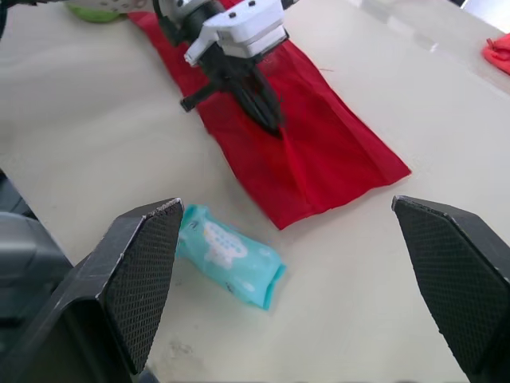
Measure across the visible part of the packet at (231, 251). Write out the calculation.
Actual size ≈ 4.1 cm
Opposite edges: (214, 280), (242, 235)
Apparent size = √((242 - 214)² + (280 - 235)²) = 53 px
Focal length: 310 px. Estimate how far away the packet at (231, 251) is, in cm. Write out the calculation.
Distance = focal length × actual size / apparent size = 310 × 4.1 / 53 = 24.0 cm
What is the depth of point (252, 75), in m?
0.292
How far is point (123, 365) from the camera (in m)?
0.065
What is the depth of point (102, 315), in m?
0.056
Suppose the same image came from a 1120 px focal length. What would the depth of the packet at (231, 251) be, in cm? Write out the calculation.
Distance = focal length × actual size / apparent size = 1120 × 4.1 / 53 = 86.6 cm
